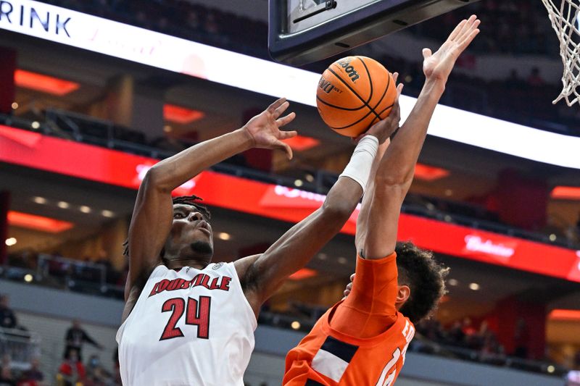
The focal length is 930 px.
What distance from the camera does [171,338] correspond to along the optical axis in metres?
3.32

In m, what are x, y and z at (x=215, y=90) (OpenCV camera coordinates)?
(-1.72, -2.39, 21.59)

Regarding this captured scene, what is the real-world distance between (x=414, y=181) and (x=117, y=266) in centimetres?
966

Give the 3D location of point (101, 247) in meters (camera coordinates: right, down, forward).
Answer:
(-4.53, 1.31, 22.38)

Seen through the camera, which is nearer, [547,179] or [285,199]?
[285,199]

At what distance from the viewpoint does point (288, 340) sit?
57.1 feet

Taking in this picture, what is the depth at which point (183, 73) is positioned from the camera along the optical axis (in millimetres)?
19609

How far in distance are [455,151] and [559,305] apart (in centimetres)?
508

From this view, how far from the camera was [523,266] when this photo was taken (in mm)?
21953

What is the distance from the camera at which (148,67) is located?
19.9m

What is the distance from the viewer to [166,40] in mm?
19078

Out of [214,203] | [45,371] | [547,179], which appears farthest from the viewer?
[547,179]

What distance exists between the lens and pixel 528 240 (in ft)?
71.9

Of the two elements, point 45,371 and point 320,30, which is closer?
point 320,30

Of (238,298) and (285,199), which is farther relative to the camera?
(285,199)

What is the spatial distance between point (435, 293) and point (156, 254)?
110cm

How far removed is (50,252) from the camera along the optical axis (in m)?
24.0

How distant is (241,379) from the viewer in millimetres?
3486

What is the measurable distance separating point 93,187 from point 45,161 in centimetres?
150

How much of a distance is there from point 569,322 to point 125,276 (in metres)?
13.6

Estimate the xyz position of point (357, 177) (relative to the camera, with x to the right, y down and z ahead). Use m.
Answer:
(0.25, -0.06, 3.45)

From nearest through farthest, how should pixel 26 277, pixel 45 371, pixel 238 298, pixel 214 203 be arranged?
pixel 238 298, pixel 45 371, pixel 26 277, pixel 214 203

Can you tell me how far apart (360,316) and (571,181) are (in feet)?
73.5
